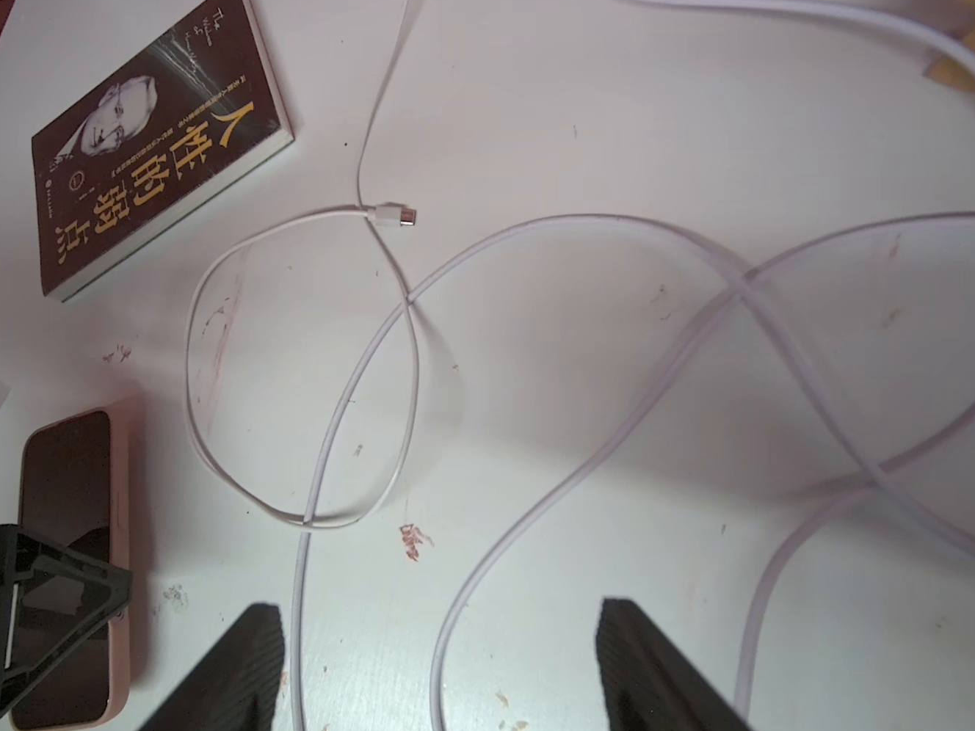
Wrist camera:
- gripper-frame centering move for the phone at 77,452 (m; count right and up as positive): -0.209, -0.090
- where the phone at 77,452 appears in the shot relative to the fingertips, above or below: above
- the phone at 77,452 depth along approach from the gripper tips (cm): 16.9
